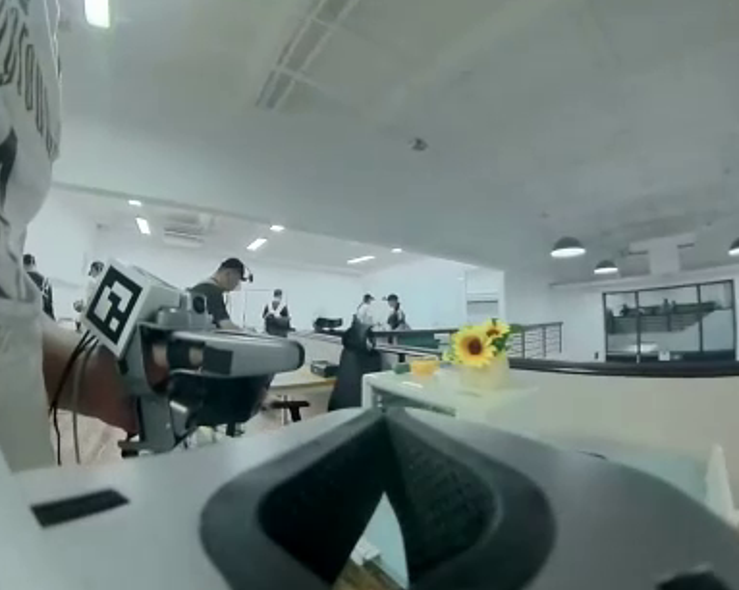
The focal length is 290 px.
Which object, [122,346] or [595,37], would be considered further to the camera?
[595,37]

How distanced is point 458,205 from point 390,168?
1308 mm

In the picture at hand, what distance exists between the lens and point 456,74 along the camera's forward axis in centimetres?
232.3

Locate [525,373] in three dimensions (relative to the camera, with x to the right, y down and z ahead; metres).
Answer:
(0.597, 0.313, 1.027)

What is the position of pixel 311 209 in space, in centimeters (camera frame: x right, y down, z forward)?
(-64.8, -94.1, 308.9)

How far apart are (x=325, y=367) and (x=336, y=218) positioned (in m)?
1.845

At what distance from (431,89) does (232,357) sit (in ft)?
10.879

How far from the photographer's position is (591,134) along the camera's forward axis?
2736 millimetres

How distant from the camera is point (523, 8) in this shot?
1500mm

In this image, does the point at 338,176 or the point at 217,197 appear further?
the point at 338,176

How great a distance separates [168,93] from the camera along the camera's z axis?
215.9cm

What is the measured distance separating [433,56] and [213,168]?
7.853 ft

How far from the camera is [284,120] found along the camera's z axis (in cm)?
282.9

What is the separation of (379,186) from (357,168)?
359mm

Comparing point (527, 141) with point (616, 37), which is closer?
point (616, 37)

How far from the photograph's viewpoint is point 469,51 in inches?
80.23

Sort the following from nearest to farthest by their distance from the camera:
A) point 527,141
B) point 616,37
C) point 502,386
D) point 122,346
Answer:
point 122,346
point 502,386
point 616,37
point 527,141

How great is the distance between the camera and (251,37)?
1.818 meters

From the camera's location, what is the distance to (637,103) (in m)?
2.077

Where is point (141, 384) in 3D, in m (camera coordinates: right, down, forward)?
(-0.182, 0.076, 0.200)

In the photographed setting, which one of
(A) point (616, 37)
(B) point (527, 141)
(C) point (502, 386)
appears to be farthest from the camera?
(B) point (527, 141)

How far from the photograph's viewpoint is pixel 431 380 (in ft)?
2.518

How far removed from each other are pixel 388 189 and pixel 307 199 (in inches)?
44.52
